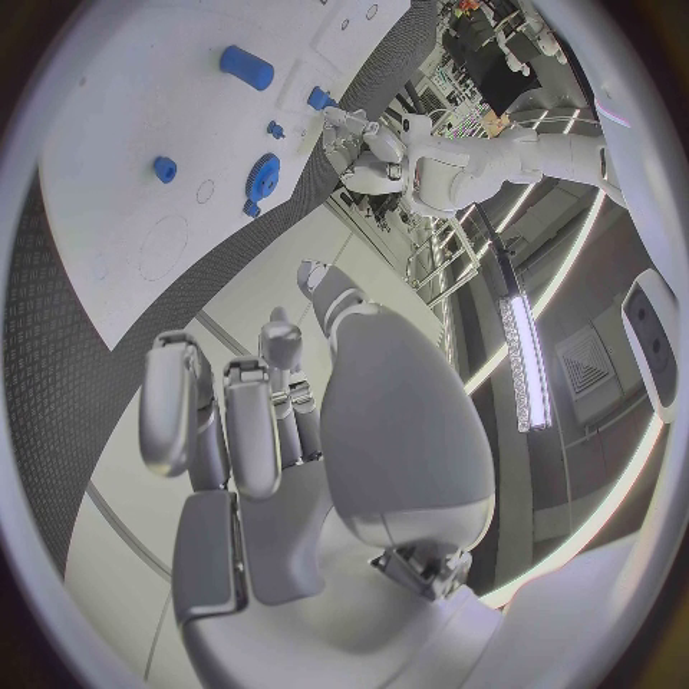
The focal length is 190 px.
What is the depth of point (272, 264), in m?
1.080
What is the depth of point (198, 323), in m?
0.792
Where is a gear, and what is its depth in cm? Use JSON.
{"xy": [263, 174], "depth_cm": 21.4}
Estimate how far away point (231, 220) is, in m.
0.243
